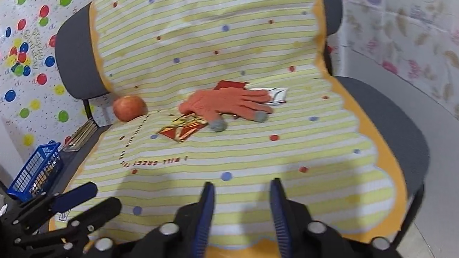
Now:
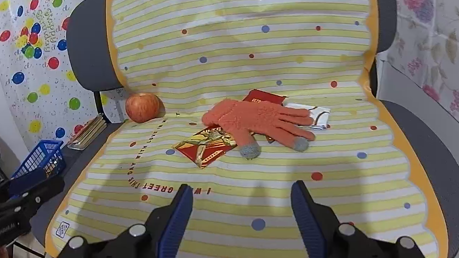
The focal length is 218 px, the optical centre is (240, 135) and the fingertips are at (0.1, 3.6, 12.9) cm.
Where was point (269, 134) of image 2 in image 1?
[233, 112]
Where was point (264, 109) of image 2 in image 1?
[228, 93]
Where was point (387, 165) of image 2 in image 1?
[338, 123]
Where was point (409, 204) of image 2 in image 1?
[359, 149]
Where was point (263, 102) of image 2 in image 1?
[228, 88]
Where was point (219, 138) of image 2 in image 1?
[193, 120]
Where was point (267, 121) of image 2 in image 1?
[231, 102]
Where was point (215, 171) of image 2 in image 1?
[191, 144]
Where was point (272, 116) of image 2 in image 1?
[236, 98]
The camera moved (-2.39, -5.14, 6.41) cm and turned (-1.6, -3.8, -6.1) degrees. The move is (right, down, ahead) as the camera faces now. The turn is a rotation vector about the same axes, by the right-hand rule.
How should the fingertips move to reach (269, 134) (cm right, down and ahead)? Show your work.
Same point in image 1: (233, 112)
Lens distortion: small
Without the rotation = (233, 112) rotated by (1.6, 3.8, 6.1) degrees = (250, 106)
Parallax in y = 106 - 134 = -28 px
Pixels from centre = 106 - 135 = -29 px
Depth = (focal length * move down - pixels from centre * move ahead) / parallax = (218 * (-5.14) - (-29) * 6.41) / (-28) = (-1120.52 - (-185.89)) / (-28) = -934.63 / (-28) = 33.4 cm
Right of the camera = (x - centre x) * depth / focal length = (269 - 240) * 33.4 / 218 = 4.4 cm
Down from the camera = (y - centre y) * depth / focal length = (134 - 135) * 33.4 / 218 = -0.2 cm
Offset = (right, down, depth) - fingertips = (4.4, -0.2, 33.4) - (0.1, 3.6, 12.9) = (4.3, -3.8, 20.5) cm
Would closing now pinch that exact spot? no
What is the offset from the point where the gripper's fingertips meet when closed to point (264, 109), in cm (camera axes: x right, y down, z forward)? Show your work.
Same point in image 1: (228, 93)
Lens distortion: small
Without the rotation = (228, 93) rotated by (1.6, 3.8, 6.1) degrees = (247, 86)
Parallax in y = 86 - 109 = -23 px
Pixels from centre = 86 - 135 = -49 px
Depth = (focal length * move down - pixels from centre * move ahead) / parallax = (218 * (-5.14) - (-49) * 6.41) / (-23) = (-1120.52 - (-314.09)) / (-23) = -806.43 / (-23) = 35.1 cm
Right of the camera = (x - centre x) * depth / focal length = (264 - 240) * 35.1 / 218 = 3.9 cm
Down from the camera = (y - centre y) * depth / focal length = (109 - 135) * 35.1 / 218 = -4.2 cm
Offset = (right, down, depth) - fingertips = (3.9, -4.2, 35.1) - (0.1, 3.6, 12.9) = (3.8, -7.8, 22.2) cm
Would closing now pinch that exact spot? no
